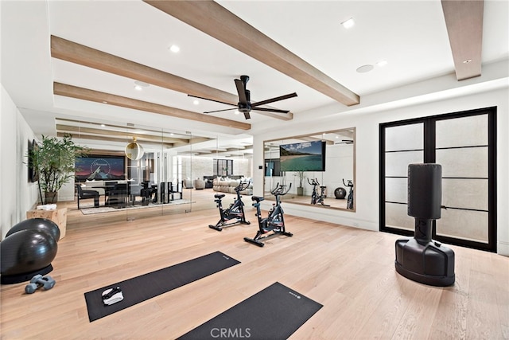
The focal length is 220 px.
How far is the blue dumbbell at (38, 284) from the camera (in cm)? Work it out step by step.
Endpoints: (24, 288), (55, 281)
True size ≈ 34.9 cm
Size in pixels = √((55 − 24)² + (288 − 281)²) = 32 px
Distance = focal length × true size / size in pixels = 220 × 34.9 / 32 = 239.9 cm
